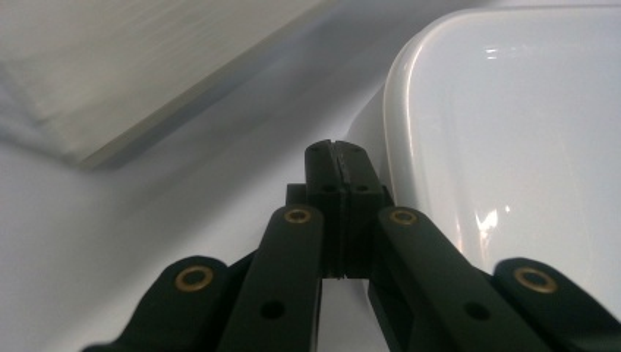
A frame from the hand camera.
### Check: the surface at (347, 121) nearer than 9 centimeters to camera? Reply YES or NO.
NO

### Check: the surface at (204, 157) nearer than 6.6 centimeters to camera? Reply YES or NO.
NO

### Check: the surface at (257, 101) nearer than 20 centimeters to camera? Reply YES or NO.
YES

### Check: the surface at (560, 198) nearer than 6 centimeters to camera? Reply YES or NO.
NO

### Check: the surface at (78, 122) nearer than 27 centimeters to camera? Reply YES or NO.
YES

